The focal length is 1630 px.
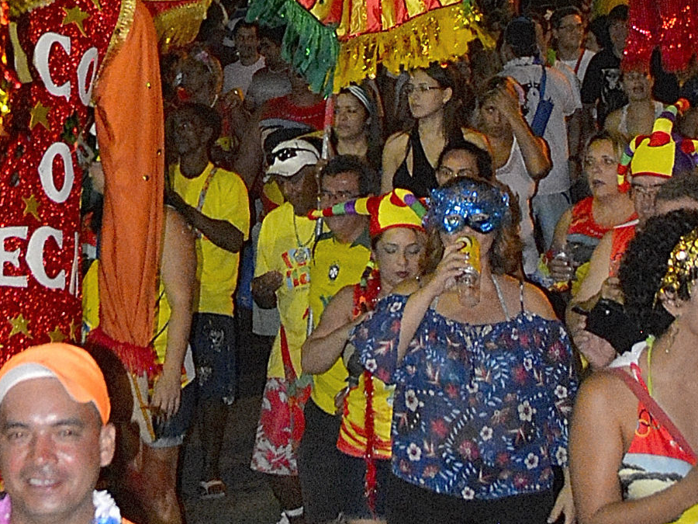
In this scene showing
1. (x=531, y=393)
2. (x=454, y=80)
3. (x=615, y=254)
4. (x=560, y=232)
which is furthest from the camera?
(x=454, y=80)

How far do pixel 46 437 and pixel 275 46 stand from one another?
8762 mm

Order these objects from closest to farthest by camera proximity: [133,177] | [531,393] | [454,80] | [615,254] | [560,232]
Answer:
[133,177] → [531,393] → [615,254] → [560,232] → [454,80]

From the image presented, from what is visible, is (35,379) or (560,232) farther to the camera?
(560,232)

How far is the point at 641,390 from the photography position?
4094 millimetres

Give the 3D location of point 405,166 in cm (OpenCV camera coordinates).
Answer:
(26, -43, 745)

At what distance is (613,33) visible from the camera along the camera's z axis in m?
11.3

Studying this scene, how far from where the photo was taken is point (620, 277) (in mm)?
4256

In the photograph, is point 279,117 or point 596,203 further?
point 279,117

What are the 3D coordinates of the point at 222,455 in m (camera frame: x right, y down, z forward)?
(-0.67, 1.01, 8.67)

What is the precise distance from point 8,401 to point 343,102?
4.76m

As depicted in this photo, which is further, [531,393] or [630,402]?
[531,393]

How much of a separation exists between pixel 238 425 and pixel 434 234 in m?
4.42

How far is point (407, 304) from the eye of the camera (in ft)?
16.5

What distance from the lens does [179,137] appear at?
7.60 metres

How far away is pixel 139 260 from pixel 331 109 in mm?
2901

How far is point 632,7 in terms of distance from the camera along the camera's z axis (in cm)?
841

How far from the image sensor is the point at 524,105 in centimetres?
969

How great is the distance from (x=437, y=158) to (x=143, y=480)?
244cm

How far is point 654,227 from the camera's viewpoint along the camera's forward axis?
4.22m

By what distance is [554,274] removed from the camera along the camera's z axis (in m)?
6.95

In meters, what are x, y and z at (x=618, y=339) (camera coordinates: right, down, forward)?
(0.72, 0.21, 4.46)

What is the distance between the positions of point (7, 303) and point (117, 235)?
1.12ft
